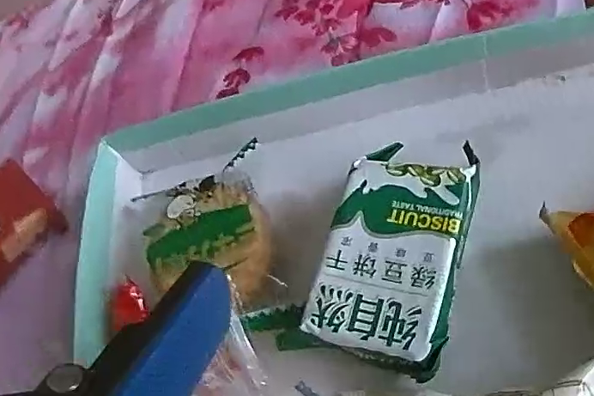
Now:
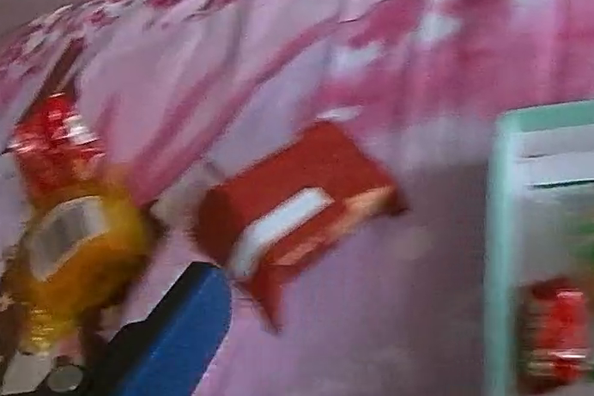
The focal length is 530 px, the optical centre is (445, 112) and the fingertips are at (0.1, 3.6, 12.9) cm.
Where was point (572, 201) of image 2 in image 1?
[151, 208]
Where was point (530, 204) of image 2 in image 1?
[131, 214]
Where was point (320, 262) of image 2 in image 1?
[13, 276]
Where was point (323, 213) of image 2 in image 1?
out of view
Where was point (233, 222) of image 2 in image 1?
out of view
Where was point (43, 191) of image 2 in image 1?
out of view
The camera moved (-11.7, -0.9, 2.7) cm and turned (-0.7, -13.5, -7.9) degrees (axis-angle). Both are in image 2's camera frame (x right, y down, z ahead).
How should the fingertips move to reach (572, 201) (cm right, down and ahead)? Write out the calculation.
In image 1: (151, 208)
Lens distortion: too large to triangulate
Estimated depth ~ 18.4 cm
Right of the camera = (x - centre x) * depth / focal length = (572 - 445) * 18.4 / 530 = 4.4 cm
Down from the camera = (y - centre y) * depth / focal length = (201 - 112) * 18.4 / 530 = 3.1 cm
Offset = (right, down, depth) - fingertips = (4.4, 3.1, 18.4) - (0.1, 3.6, 12.9) = (4.3, -0.5, 5.5) cm
Between the fingers? no
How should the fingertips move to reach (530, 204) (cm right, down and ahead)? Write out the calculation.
In image 1: (131, 214)
Lens distortion: too large to triangulate
Estimated depth ~ 18.8 cm
Right of the camera = (x - centre x) * depth / focal length = (530 - 445) * 18.8 / 530 = 3.0 cm
Down from the camera = (y - centre y) * depth / focal length = (204 - 112) * 18.8 / 530 = 3.3 cm
Offset = (right, down, depth) - fingertips = (3.0, 3.3, 18.8) - (0.1, 3.6, 12.9) = (2.9, -0.3, 5.9) cm
Between the fingers? no
